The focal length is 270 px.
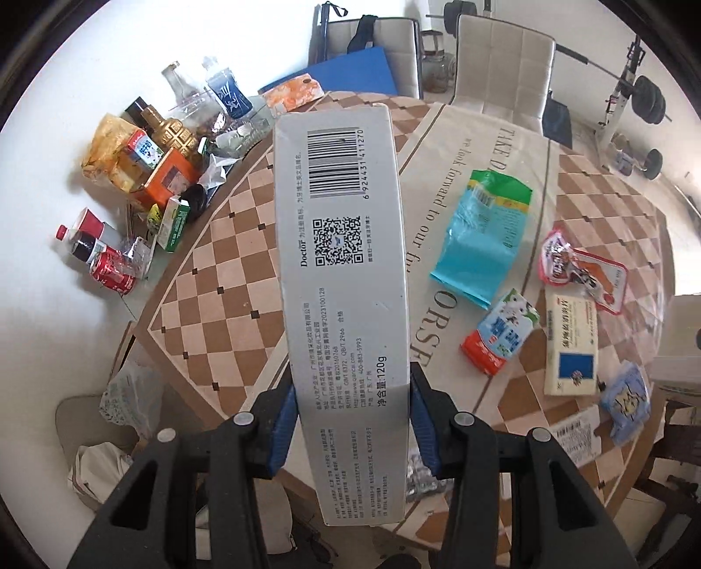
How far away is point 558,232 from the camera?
26.5cm

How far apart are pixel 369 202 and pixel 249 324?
29.4cm

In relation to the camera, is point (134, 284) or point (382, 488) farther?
point (134, 284)

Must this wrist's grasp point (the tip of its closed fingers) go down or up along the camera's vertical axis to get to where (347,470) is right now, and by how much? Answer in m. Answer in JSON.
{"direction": "down", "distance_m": 0.044}

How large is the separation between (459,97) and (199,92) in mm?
983

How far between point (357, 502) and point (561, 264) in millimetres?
335

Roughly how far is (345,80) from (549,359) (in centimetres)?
92.4

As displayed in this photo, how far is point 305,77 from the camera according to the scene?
470 millimetres

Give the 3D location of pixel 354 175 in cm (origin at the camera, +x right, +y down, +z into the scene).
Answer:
(0.0, -4.3, 8.9)

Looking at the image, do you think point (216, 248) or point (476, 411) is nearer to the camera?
point (476, 411)

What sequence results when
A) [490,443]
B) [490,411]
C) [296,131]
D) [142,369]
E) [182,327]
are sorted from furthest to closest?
[142,369] > [182,327] > [490,411] > [296,131] > [490,443]

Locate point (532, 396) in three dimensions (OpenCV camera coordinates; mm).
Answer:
(201, 113, 238)

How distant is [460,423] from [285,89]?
2.233 ft

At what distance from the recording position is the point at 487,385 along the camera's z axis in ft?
0.84

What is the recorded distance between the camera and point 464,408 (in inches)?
10.01

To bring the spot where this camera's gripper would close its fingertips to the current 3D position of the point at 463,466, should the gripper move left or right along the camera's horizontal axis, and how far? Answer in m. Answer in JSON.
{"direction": "right", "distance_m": 0.029}

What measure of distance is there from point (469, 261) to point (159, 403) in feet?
2.85

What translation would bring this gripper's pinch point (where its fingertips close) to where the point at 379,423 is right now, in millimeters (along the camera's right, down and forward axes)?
(11, 17, -31)

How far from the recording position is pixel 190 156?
1.442 ft

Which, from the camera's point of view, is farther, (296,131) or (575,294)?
(575,294)

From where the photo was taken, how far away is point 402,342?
3.81 inches

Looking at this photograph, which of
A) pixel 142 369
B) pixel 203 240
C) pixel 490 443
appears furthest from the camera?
pixel 142 369

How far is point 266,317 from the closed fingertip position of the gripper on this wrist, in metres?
0.23

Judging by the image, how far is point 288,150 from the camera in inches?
3.42

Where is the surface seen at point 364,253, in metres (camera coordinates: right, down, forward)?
(0.004, -0.015, 0.093)

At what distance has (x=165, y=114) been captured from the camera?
1.326ft

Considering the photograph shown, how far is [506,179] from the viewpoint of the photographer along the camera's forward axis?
272mm
